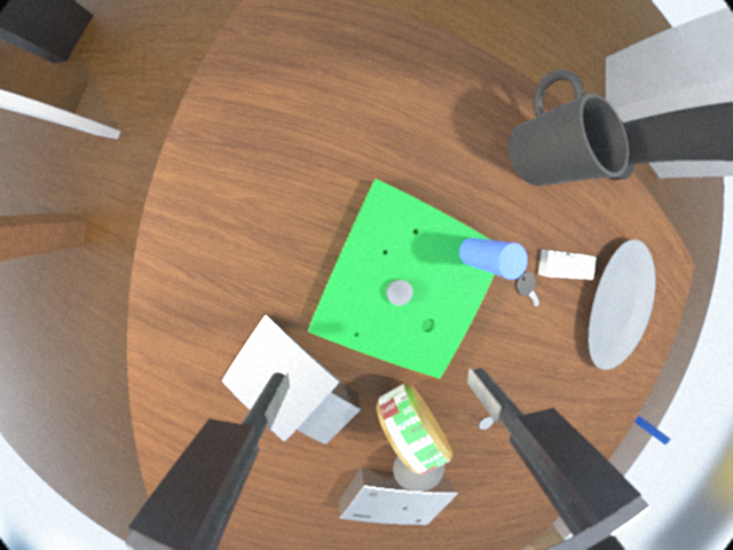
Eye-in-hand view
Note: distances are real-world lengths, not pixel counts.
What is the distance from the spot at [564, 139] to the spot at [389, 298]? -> 188 mm
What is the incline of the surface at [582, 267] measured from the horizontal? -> 0°
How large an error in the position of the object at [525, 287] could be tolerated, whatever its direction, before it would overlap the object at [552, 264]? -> 8 mm
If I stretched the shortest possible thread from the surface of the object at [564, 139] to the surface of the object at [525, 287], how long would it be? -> 89 mm
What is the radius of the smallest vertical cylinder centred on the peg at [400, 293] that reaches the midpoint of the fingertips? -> 38 mm
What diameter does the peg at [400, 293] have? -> 21 mm
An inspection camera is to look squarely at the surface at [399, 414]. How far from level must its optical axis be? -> 22°
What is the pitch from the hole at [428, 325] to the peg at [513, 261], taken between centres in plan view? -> 74 mm
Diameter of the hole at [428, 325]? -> 13 mm
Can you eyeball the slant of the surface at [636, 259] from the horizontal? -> 24°
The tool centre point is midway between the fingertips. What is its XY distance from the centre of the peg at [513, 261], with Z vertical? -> 110 mm
